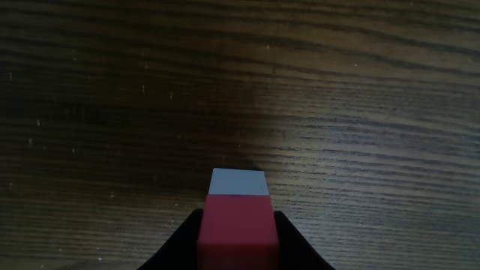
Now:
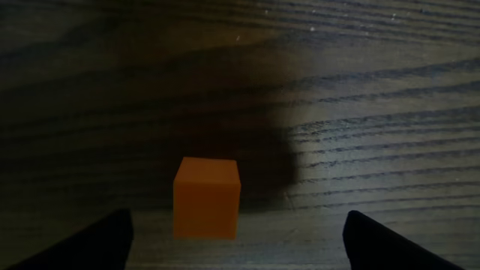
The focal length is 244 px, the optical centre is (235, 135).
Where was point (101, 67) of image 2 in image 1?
out of view
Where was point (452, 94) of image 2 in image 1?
out of view
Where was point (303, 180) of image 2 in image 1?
out of view
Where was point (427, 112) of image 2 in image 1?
out of view
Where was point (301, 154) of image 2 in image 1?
out of view
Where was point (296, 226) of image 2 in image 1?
out of view
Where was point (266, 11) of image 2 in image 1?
[61, 248]
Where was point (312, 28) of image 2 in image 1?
[100, 258]
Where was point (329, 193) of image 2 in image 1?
out of view
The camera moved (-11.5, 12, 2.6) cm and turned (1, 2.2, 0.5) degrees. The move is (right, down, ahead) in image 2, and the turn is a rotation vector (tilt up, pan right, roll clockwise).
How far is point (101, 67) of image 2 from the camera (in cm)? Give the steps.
Match in image 1: out of view, so can't triangulate
Depth by eye ≈ 10.5 cm
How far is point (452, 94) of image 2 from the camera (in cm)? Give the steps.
Match in image 1: out of view, so can't triangulate
Depth by eye ≈ 11.8 cm
